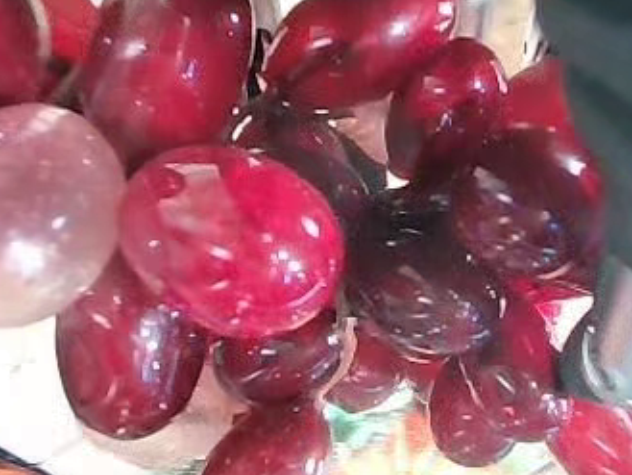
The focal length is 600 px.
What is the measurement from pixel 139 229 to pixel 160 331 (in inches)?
0.63

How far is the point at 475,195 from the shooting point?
0.083 meters

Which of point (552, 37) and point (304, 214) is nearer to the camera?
point (552, 37)

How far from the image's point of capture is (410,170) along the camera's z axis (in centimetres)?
9.8

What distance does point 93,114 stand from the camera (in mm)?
88

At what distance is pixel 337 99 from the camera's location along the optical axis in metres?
0.098

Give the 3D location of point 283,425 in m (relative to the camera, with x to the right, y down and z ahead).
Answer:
(-0.005, 0.031, 0.102)

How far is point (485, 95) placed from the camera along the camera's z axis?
3.70 inches

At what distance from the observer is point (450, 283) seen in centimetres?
8.6

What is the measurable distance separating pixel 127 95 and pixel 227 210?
0.022 metres

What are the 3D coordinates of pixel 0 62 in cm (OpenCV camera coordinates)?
(-4.2, -2.4, 9.0)

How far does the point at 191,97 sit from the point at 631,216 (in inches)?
2.31

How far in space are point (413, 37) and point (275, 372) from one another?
5.9 cm

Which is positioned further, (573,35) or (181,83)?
(181,83)

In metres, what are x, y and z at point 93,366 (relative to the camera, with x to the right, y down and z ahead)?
(-0.031, 0.018, 0.090)

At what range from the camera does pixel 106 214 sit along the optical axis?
0.277 feet

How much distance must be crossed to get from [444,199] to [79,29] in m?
0.066

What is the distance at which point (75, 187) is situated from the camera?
0.083 meters

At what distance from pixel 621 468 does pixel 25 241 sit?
0.326ft

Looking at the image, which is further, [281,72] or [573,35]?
[281,72]

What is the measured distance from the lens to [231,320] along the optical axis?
81 millimetres
